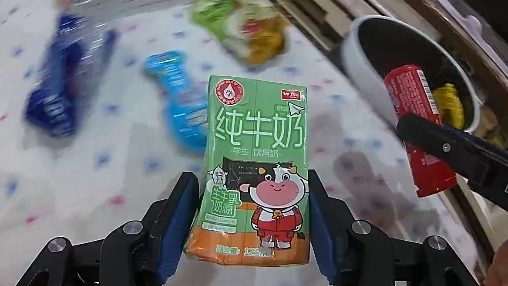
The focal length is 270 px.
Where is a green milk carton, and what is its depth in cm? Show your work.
Position in the image: (256, 166)
Edges: (205, 167), (308, 181)
Apparent size = √((308 - 205)² + (181 - 167)²) = 104 px
Actual size ≈ 4.2 cm
Depth = focal length · actual size / apparent size = 270 · 4.2 / 104 = 10.9 cm
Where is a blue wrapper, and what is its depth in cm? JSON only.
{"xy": [61, 80], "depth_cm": 15.5}
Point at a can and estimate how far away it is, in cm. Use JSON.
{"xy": [410, 92], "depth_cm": 15.5}
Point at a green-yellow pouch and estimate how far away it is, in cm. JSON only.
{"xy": [246, 27], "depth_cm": 25.1}
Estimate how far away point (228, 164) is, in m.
0.10
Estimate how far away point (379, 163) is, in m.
0.21
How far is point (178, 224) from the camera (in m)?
0.09
